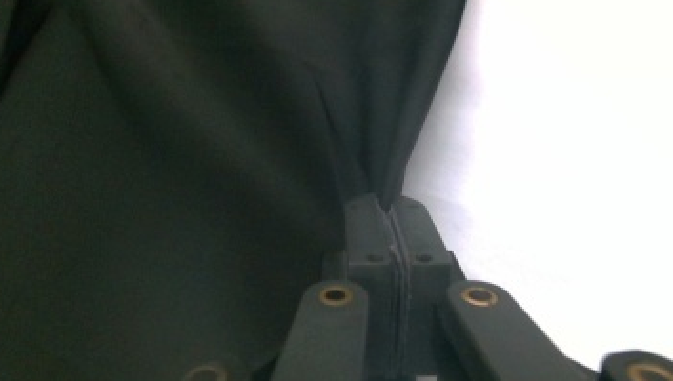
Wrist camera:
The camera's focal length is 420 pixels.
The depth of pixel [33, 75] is 18.9 cm.
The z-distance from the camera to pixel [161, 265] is 15.2 cm.
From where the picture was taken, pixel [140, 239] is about 15.8 cm away.
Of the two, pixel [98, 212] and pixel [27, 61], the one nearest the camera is pixel [98, 212].
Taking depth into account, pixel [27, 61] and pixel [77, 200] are 7.8 cm apart.
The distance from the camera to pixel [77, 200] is 16.7 cm.
